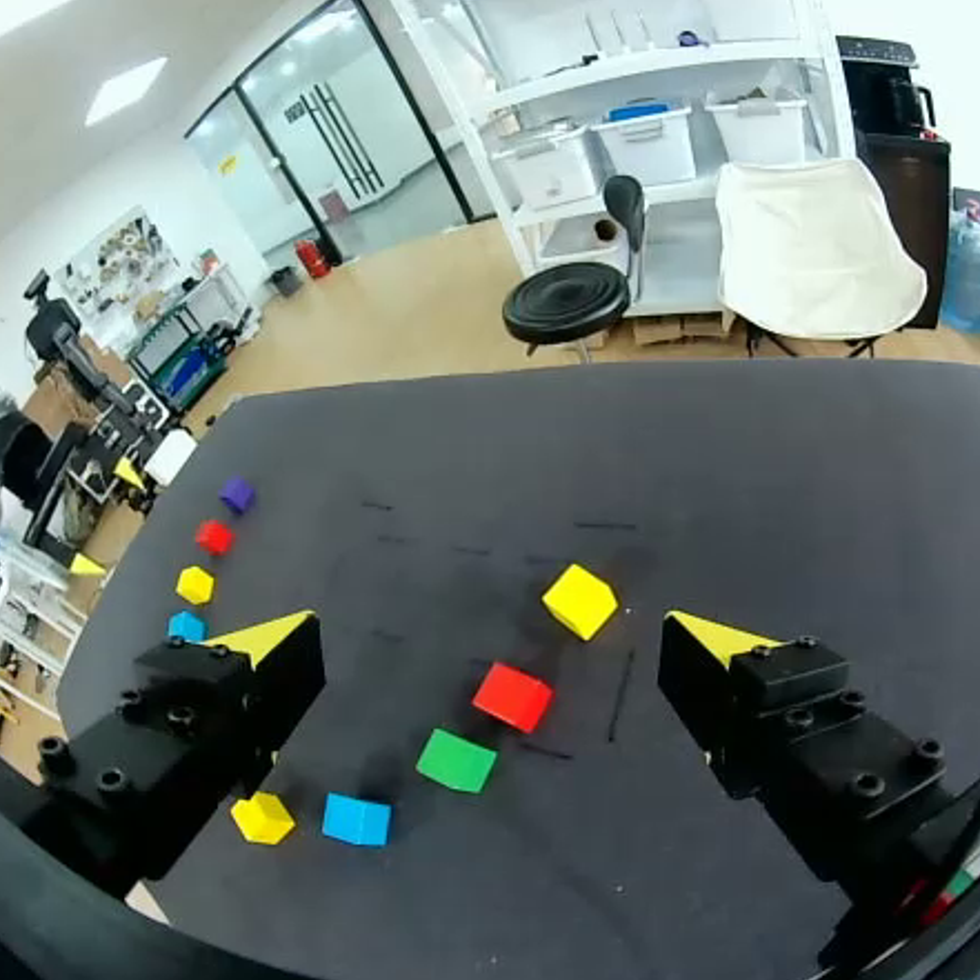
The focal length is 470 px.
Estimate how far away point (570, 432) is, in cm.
40.2
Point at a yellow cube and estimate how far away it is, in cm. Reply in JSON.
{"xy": [581, 596], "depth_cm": 26.4}
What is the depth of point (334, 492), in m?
0.475
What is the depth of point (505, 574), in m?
0.331
